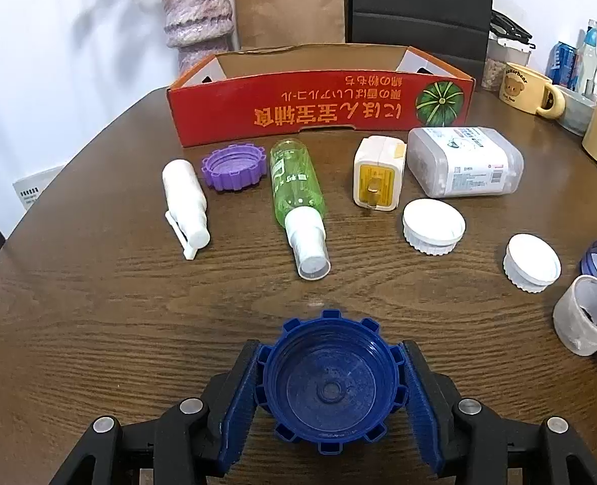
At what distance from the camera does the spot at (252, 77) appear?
Roughly 26.9 cm from the viewpoint.

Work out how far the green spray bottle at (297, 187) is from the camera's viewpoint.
Approximately 19.2 cm.

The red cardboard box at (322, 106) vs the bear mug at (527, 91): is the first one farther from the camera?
no

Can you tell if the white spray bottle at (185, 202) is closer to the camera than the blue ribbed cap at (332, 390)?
no

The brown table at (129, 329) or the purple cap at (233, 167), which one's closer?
That would be the brown table.

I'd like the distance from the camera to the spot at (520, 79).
It's roughly 38.4 cm from the lens.

